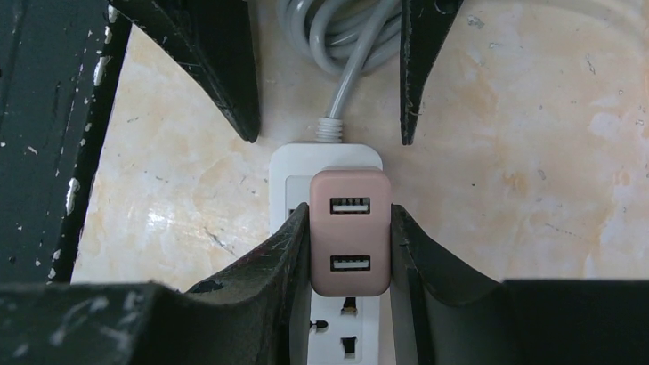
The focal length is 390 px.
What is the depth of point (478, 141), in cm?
19.8
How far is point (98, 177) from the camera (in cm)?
19.1
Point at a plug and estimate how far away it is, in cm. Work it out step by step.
Position in the image: (351, 192)
Edges: (350, 169), (350, 296)
Size in pixels = 296 - 169 = 127 px
Physical size ≈ 3.9 cm
Distance from the camera = focal length * physical size / size in pixels = 390 * 3.9 / 127 = 12.0 cm
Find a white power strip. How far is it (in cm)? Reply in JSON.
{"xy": [301, 160], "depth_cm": 16.1}
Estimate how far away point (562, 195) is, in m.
0.201
